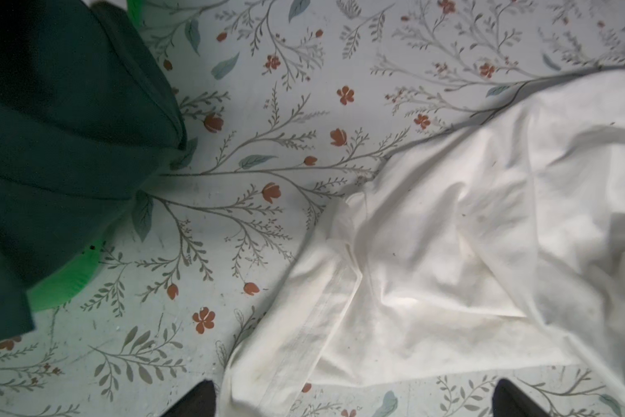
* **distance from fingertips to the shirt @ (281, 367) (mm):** 126
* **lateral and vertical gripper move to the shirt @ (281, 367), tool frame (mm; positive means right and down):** -50, 82
